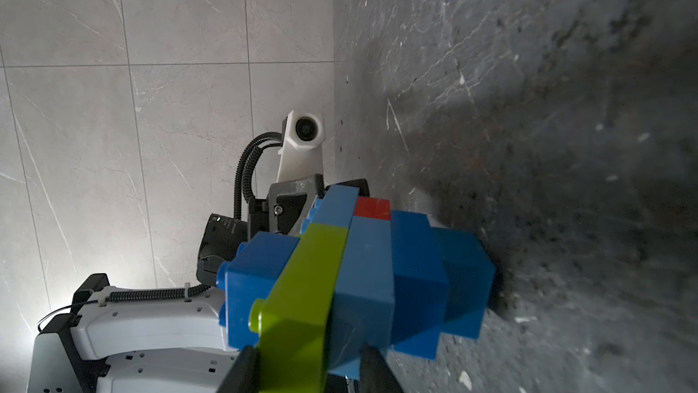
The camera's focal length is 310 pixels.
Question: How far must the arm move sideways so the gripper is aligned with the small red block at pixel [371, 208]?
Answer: Right by 2.7 cm.

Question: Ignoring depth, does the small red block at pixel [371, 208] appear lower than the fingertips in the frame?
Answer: No.

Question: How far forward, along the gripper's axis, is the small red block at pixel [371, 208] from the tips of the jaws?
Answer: 6.8 cm.

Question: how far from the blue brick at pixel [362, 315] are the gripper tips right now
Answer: 2.2 cm.

